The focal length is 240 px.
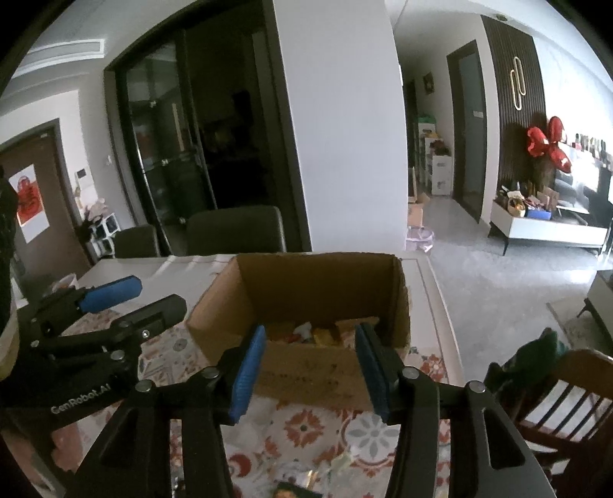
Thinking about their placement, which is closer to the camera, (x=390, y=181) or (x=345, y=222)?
(x=390, y=181)

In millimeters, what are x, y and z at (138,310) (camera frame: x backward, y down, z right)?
(-103, 26, -94)

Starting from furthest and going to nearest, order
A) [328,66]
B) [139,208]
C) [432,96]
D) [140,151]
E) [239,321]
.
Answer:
[432,96]
[139,208]
[140,151]
[328,66]
[239,321]

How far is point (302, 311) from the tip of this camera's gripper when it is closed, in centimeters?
24.7

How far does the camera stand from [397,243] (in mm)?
1394

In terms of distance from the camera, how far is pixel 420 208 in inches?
63.71

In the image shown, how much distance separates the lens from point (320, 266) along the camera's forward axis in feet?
1.032

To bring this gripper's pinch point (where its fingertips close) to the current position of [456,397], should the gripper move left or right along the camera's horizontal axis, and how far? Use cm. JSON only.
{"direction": "right", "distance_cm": 5.2}

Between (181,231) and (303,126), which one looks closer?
(303,126)

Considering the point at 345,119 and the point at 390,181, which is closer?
the point at 345,119

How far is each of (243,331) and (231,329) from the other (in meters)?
0.035

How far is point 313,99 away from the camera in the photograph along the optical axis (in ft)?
3.287

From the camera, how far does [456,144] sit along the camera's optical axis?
95.52 inches

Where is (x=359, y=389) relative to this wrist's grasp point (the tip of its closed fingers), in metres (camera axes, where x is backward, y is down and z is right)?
(-0.086, 0.092, 0.050)

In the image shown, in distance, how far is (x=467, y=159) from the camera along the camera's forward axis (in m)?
2.304

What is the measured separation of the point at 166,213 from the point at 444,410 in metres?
2.135

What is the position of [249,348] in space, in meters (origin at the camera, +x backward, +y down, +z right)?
(-0.098, 0.037, -0.027)

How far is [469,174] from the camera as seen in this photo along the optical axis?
2335 mm

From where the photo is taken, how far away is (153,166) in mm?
1469

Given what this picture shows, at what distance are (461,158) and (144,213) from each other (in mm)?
3716

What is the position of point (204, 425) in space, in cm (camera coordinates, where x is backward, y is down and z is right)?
(-5.2, 4.7, -3.1)

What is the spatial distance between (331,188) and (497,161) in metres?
1.724

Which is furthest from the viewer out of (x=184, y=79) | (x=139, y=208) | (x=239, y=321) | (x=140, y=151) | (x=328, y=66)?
(x=139, y=208)

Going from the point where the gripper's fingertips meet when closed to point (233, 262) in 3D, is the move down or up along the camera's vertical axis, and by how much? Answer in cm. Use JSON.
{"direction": "up", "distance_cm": 3.9}

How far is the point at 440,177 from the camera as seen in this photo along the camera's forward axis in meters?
2.809

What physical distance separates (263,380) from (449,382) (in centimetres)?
25.7

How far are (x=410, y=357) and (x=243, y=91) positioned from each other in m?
1.631
